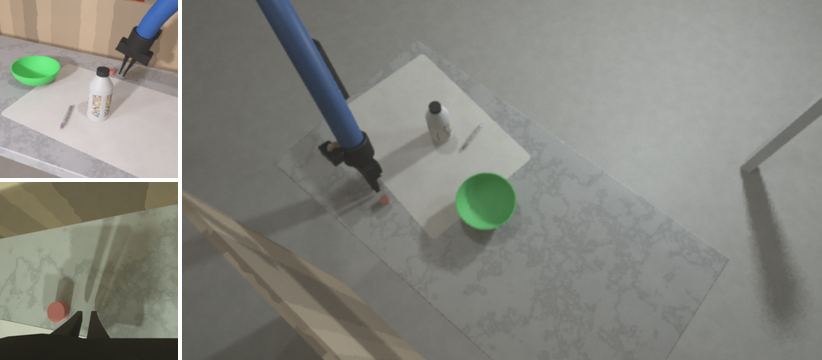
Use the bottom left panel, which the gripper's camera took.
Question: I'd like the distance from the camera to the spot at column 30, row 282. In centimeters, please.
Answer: Somewhere near 18.9 cm.

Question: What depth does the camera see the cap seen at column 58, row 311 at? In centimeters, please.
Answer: Maybe 15.4 cm.

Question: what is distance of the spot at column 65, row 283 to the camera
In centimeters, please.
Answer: 17.1 cm from the camera.

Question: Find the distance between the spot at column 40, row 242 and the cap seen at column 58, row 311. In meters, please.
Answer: That's roughly 0.099 m.

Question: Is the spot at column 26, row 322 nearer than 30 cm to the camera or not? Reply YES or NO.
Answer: YES

